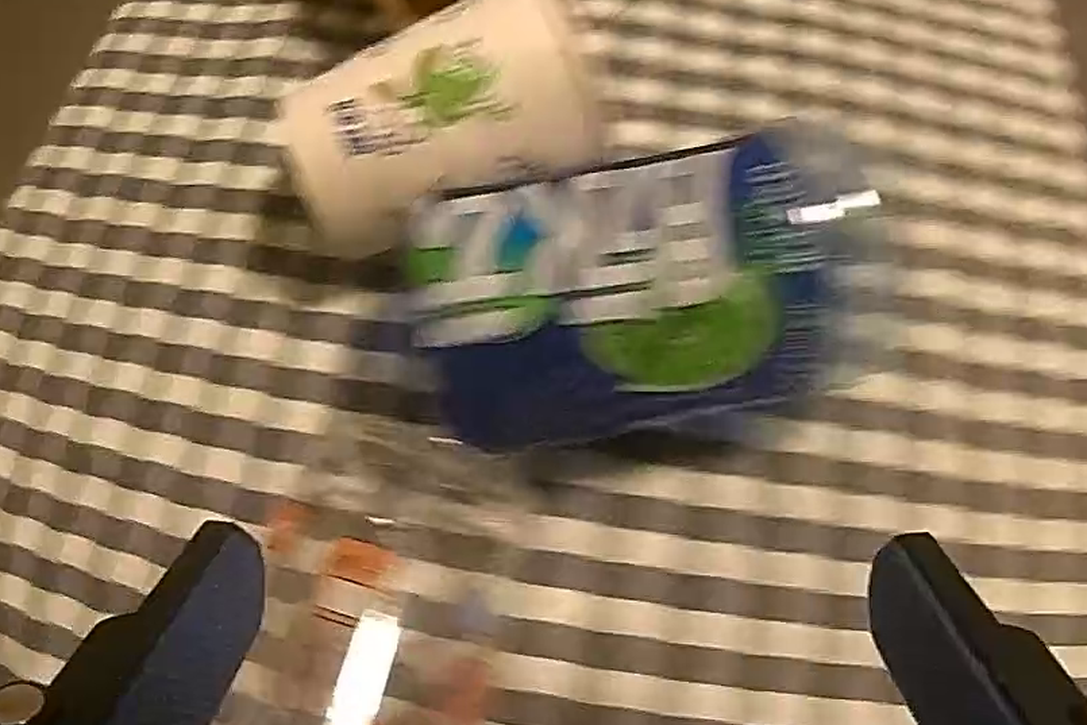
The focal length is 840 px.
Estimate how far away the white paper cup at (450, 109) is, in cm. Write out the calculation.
True size ≈ 8.2 cm
Edges: (291, 175), (582, 55)
Size in the image = sqrt((582 - 291)^2 + (175 - 55)^2) = 315 px
Depth = focal length * true size / size in the image = 840 * 8.2 / 315 = 21.9 cm
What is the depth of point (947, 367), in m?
0.232
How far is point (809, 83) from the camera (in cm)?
28.1
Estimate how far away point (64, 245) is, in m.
0.252
